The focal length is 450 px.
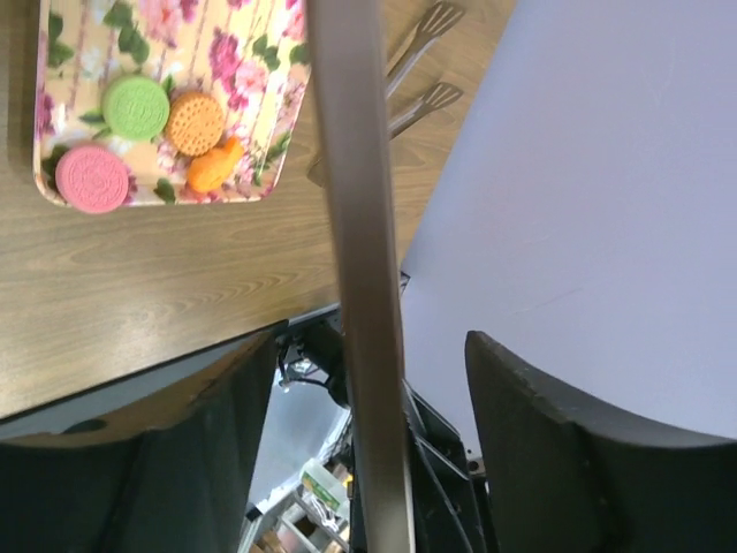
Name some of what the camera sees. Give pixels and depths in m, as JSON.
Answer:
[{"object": "tray", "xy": [266, 47], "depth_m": 0.370}, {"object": "cookies", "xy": [194, 121], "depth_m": 0.339}]

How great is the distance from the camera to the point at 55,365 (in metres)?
0.373

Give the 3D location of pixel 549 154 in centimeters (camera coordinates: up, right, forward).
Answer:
(21.5, 30.5, 77.1)

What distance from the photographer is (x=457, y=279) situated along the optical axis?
90.4 centimetres

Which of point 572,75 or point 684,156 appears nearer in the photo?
point 684,156

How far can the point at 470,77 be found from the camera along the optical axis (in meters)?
0.716

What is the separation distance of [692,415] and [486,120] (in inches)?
23.88

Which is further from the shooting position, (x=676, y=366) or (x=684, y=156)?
(x=676, y=366)

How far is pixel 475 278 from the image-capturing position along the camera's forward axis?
34.78 inches

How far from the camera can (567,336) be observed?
808mm

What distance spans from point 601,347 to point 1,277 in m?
0.817

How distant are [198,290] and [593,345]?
66.1 centimetres

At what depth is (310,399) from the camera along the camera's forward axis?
0.873 metres

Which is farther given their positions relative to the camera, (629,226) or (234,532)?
(629,226)

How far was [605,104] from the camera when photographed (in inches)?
28.11

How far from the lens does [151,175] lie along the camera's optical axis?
13.76 inches

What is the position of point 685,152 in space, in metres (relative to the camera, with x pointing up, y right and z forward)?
(0.192, 0.473, 0.672)

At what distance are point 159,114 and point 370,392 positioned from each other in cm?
30.1
